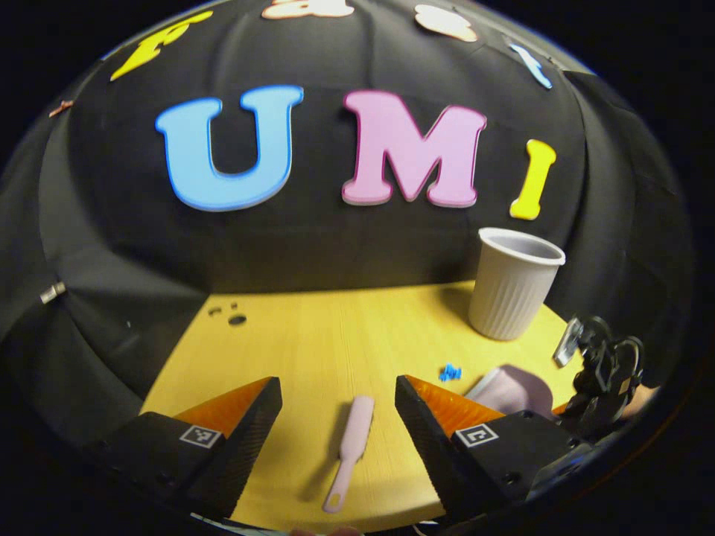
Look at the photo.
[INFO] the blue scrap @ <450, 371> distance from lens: 0.421 meters
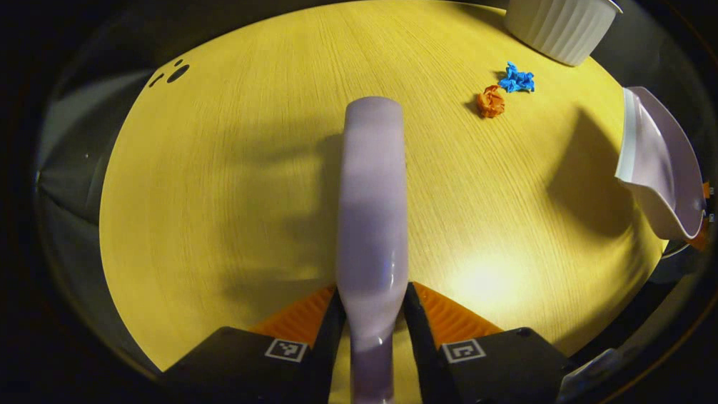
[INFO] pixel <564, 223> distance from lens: 0.153 meters
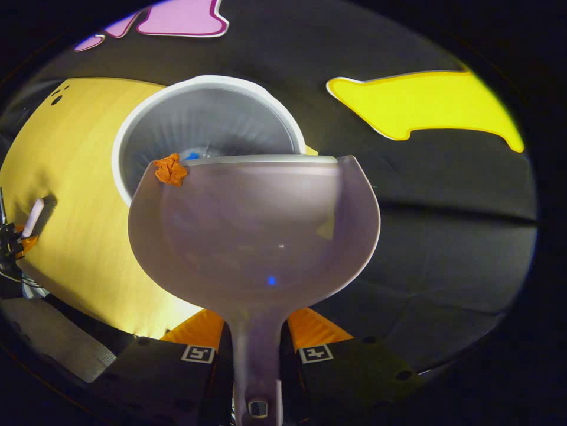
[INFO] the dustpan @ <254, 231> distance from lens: 0.174 meters
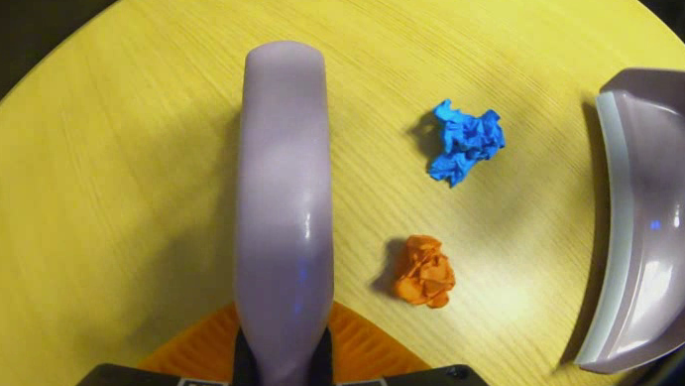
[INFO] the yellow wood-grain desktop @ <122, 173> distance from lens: 0.163 meters
